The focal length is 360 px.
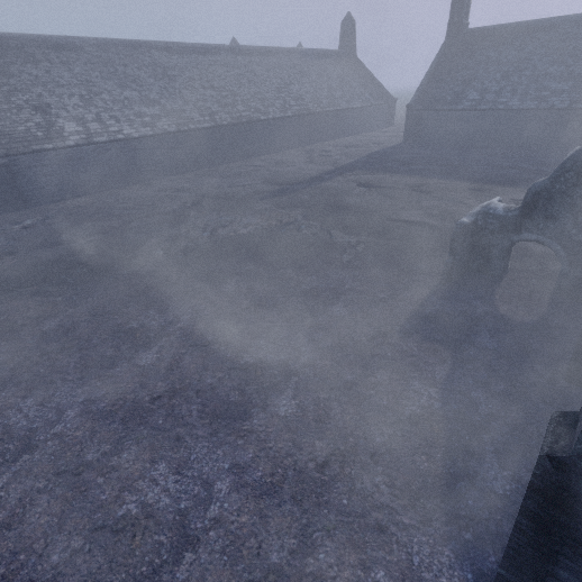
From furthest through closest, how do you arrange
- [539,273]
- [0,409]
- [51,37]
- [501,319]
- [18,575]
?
[51,37]
[539,273]
[501,319]
[0,409]
[18,575]

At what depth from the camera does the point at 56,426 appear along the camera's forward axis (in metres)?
6.38

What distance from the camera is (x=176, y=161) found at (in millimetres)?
25017

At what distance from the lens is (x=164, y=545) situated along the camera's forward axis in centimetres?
478

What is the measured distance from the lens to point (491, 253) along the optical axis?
10.3 meters

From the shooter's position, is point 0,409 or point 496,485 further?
point 0,409

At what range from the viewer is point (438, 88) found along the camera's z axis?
31.3 m

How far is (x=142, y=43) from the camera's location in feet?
86.1

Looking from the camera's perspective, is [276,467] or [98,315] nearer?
[276,467]

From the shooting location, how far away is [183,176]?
24.2 metres

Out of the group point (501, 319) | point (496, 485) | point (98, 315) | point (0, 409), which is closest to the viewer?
point (496, 485)

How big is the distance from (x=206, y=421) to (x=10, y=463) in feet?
10.2

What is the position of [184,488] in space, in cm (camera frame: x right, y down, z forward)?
(-157, 286, 541)

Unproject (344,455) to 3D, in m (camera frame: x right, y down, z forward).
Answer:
(0.81, 2.53, 5.84)

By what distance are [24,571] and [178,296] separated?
6547 mm

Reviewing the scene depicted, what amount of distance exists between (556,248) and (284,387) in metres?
7.64

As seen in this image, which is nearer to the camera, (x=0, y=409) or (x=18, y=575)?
(x=18, y=575)

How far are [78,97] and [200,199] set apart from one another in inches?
442

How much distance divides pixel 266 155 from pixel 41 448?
28.4 m

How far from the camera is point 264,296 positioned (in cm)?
1004

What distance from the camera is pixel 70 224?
53.0 ft

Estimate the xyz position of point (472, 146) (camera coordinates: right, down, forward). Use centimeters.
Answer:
(1501, -1208, 2982)

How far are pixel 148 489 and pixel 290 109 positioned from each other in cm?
3348
